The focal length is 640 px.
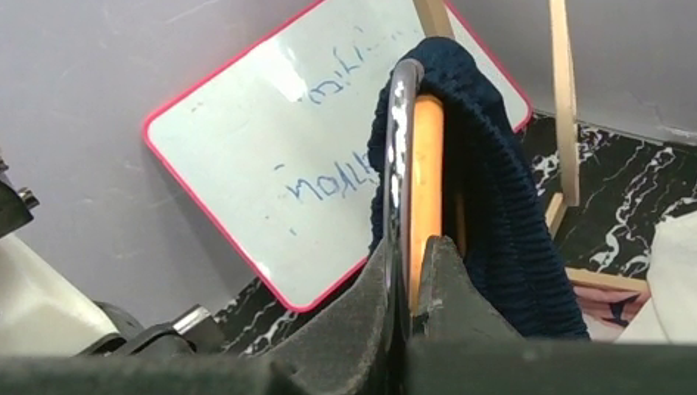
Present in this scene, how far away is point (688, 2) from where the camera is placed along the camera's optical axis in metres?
0.657

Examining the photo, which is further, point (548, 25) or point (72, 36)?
point (548, 25)

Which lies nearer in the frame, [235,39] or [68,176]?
[68,176]

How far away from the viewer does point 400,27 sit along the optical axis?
2.760 ft

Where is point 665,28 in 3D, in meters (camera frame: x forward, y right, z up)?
(0.702, 0.375, 0.200)

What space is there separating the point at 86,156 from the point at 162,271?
0.184 metres

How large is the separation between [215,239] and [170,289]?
3.37 inches

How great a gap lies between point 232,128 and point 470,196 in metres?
0.625

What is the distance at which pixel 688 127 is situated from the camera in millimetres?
765

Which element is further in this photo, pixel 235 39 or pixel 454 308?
pixel 235 39

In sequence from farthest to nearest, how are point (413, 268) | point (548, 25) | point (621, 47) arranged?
1. point (548, 25)
2. point (621, 47)
3. point (413, 268)

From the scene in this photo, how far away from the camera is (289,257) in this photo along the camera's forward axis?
2.604 feet

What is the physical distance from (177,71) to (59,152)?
157 mm

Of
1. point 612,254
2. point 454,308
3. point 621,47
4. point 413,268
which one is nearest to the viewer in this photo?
point 454,308

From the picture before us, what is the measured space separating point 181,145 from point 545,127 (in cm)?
48.8

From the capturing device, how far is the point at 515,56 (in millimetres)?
921

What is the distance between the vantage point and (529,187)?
203 mm

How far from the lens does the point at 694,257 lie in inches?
22.89

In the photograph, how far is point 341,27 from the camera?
2.725 ft

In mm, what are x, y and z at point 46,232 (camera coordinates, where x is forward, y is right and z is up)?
(777, -333, -38)

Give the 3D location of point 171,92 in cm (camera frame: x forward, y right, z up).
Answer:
(80.6, -20.8, 12.7)

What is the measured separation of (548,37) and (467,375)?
0.890 m

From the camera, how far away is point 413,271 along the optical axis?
11.7 cm
